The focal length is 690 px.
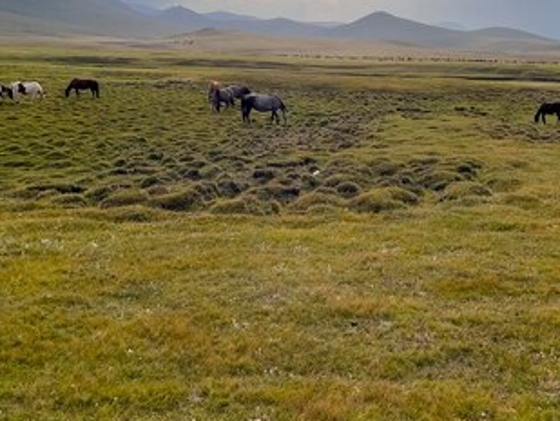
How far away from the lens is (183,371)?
11867 mm

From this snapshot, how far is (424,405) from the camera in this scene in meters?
10.4

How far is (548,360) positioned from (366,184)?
55.8 feet

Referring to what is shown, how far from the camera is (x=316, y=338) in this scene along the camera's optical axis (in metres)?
13.1

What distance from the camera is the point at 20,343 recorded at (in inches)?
513

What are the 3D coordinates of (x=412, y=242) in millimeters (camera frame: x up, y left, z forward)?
(-921, -3862, 19758)

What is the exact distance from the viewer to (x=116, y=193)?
26.0 m

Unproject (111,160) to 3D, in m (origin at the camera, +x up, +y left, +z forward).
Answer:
(2.42, 8.08, 33.87)

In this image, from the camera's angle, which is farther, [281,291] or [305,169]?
[305,169]

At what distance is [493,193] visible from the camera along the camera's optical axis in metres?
26.3

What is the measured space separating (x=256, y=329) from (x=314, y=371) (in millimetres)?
2042

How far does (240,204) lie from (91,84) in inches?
1689

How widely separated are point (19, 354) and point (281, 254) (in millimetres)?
7749

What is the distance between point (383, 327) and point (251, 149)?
983 inches

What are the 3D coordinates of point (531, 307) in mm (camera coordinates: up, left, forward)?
(-2074, -5394, 14378)

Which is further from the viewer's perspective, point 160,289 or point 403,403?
point 160,289

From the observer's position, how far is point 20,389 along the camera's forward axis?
11220 mm

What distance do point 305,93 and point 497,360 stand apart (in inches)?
2561

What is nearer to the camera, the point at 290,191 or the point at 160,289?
the point at 160,289

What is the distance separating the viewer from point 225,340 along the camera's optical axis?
1298cm

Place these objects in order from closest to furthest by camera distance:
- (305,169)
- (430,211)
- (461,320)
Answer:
1. (461,320)
2. (430,211)
3. (305,169)

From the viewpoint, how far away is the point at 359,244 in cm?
1964

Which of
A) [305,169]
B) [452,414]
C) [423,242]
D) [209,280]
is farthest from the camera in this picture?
[305,169]
